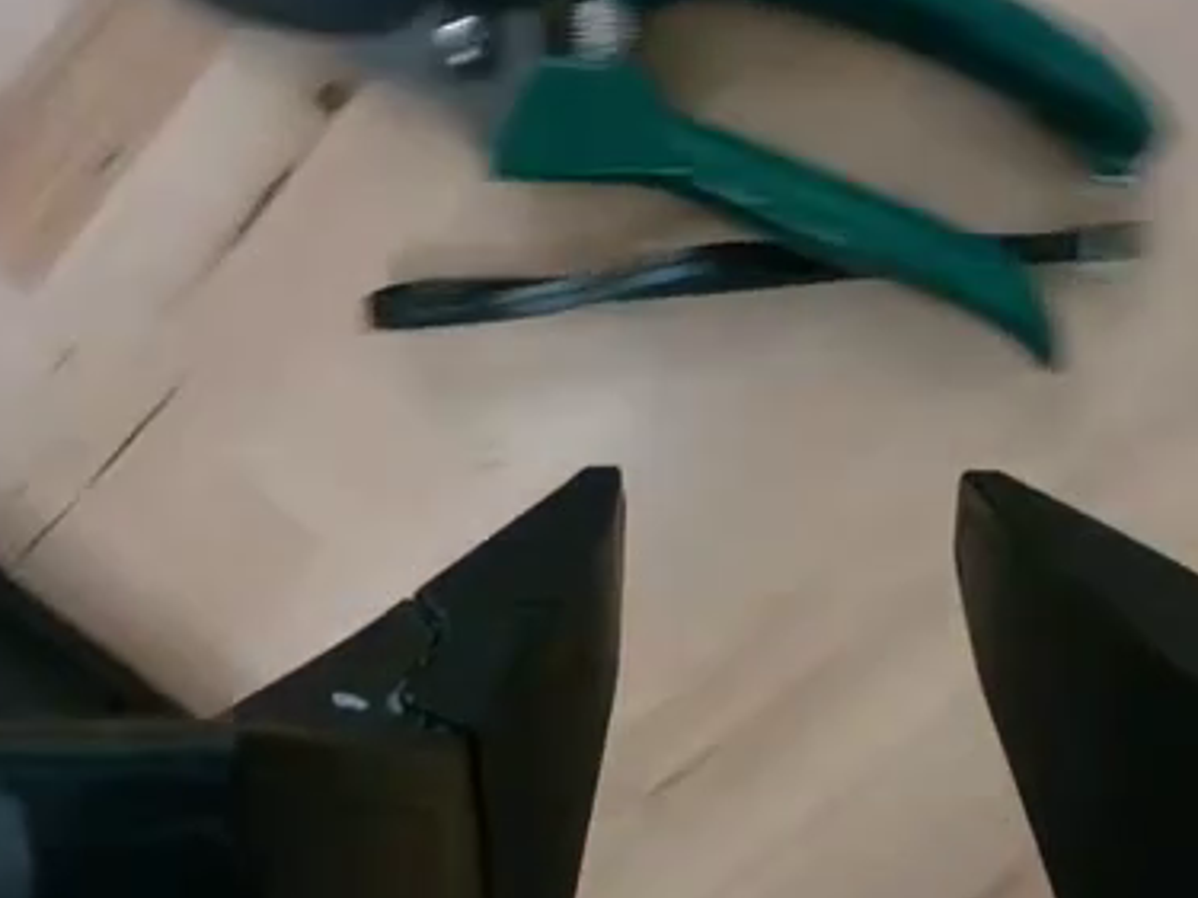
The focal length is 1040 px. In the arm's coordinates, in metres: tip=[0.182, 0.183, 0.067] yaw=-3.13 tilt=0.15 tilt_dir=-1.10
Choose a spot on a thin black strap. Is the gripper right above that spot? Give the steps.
Thin black strap: pixel (726, 279)
Spot straight below the gripper: (787, 382)
Error right in the image: about -0.010 m
Error up in the image: about 0.019 m
Image right, in the arm's axes = (cos(yaw), sin(yaw)) = (cos(-3.13), sin(-3.13)) = (-1.000, -0.012)
Image up, in the arm's axes = (-sin(yaw), cos(yaw)) = (0.012, -1.000)
Move = error right * image right + error up * image up = -0.010 * (-1.000, -0.012) + 0.019 * (0.012, -1.000) = (0.010, -0.019) m
New position = tip + move = (0.182, 0.183) + (0.010, -0.019) = (0.192, 0.164) m
Length of the move = sqrt(0.010^2 + (-0.019)^2) = 0.021 m
Lined up (within 0.02 m)? 0.021 >= 0.02, so no
